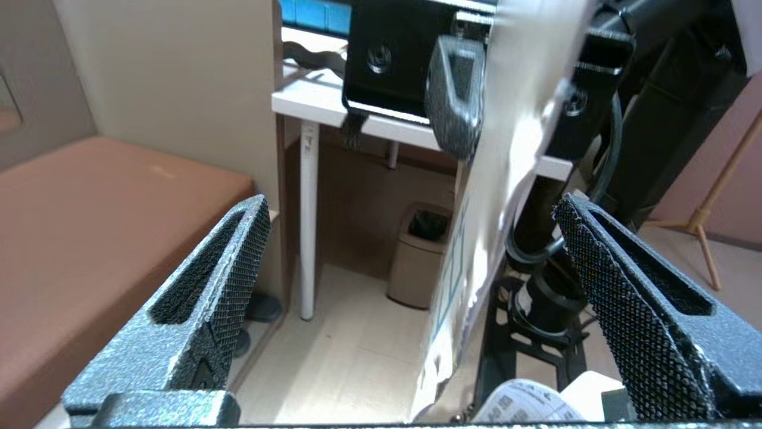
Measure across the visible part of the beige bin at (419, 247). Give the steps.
Physical span ≈ 34.2 cm
Edge pixels: (406, 305), (430, 205)
Span in pixels = √((430 − 406)² + (305 − 205)²) = 103 px
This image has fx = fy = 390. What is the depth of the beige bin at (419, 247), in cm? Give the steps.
Depth = focal length × physical span / span in pixels = 390 × 34.2 / 103 = 129.5 cm
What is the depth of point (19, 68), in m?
0.761
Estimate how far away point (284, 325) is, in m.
1.177
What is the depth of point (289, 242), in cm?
107.2
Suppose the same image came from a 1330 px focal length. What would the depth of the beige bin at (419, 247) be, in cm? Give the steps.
Depth = focal length × physical span / span in pixels = 1330 × 34.2 / 103 = 441.6 cm
